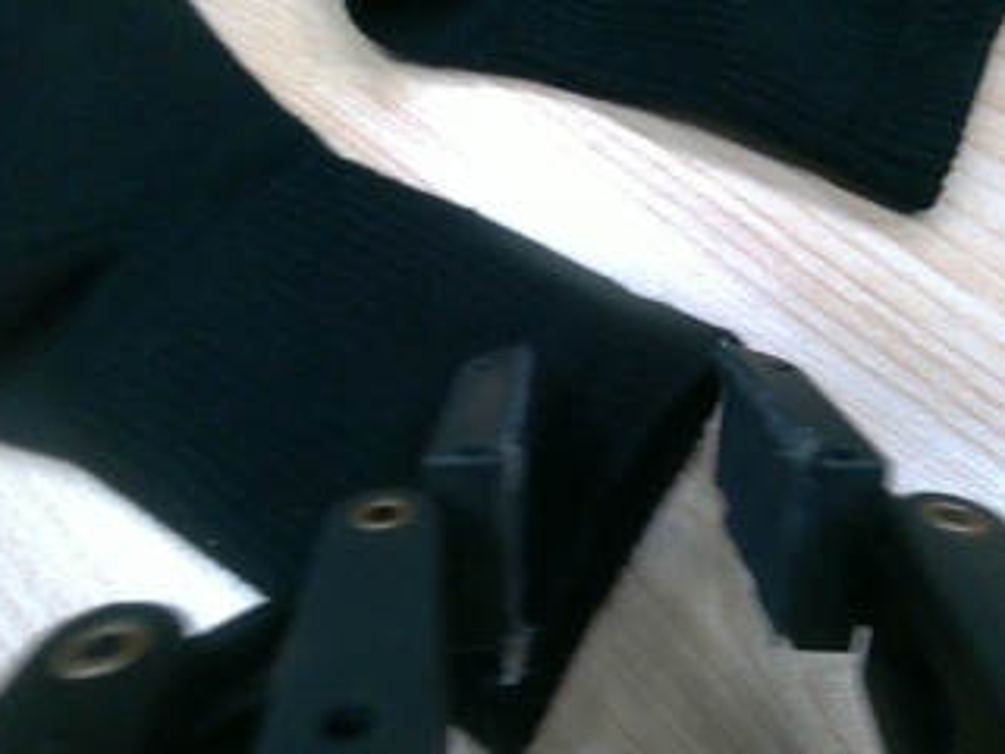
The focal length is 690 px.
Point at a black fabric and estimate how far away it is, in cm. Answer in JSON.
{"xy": [196, 309], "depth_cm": 10.8}
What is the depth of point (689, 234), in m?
0.13
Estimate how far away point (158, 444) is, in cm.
9.7
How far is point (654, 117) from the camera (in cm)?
14.2
